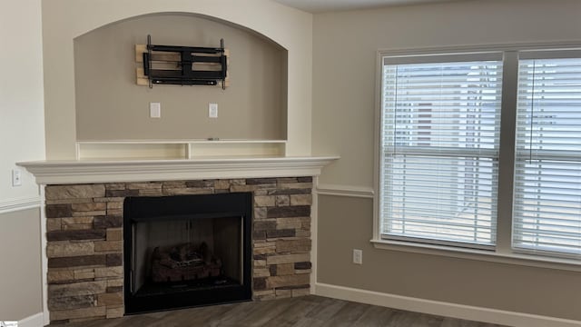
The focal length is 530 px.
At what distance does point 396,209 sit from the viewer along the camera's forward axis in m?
4.19

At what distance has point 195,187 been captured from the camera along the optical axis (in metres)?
4.03

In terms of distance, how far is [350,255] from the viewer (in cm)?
436

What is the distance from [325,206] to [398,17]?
1.60m

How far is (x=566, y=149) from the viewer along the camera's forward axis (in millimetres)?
3605

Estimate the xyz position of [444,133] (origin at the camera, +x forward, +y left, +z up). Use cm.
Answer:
(397, -114, 22)

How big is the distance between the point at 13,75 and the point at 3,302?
1.42 metres

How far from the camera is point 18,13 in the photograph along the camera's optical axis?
3354 mm

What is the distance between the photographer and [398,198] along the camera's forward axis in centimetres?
418

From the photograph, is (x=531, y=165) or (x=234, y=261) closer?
(x=531, y=165)

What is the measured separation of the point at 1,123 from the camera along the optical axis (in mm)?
3273

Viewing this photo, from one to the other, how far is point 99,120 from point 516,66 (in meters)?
2.99

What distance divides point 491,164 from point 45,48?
3.18 m

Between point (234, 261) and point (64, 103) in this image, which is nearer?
point (64, 103)

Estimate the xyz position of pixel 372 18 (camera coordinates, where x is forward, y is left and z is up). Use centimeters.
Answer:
(414, -64, 112)

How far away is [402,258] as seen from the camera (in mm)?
4160

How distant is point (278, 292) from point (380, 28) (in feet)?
7.38

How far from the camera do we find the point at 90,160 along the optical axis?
3744 millimetres

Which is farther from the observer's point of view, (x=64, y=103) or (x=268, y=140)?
(x=268, y=140)

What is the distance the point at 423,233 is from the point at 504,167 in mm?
778

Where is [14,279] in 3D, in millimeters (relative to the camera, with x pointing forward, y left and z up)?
(3428, 1768, -743)
